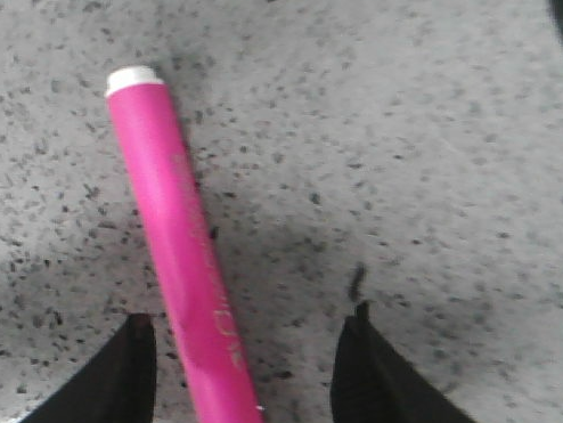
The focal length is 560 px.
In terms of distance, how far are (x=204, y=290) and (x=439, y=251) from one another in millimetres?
67

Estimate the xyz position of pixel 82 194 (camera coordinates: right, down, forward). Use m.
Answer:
(-0.052, -0.004, 0.146)

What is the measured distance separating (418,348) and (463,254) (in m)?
0.028

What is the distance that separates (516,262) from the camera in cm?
16.1

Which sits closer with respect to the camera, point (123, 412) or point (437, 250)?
point (123, 412)

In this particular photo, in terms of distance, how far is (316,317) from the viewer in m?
0.153

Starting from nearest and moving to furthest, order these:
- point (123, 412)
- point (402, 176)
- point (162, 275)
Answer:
point (123, 412) < point (162, 275) < point (402, 176)

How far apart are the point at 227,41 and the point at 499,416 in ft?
0.413

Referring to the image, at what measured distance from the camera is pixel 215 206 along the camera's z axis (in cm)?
15.1

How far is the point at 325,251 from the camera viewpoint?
15.4cm

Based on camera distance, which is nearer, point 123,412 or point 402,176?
point 123,412

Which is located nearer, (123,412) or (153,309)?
(123,412)

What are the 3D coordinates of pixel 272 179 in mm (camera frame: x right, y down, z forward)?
(-2, -9, 153)

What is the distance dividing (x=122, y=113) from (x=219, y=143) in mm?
29

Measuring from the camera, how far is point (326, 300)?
6.05 inches

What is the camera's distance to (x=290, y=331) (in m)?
0.152

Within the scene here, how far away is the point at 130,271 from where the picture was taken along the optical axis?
147 millimetres

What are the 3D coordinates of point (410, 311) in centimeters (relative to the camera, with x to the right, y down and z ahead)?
(3.5, 2.7, 15.7)

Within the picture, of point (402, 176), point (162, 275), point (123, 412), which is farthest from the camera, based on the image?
point (402, 176)

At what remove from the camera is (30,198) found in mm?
144

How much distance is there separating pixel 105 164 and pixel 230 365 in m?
0.061

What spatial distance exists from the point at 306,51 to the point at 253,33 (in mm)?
15

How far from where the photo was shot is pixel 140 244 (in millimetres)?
148
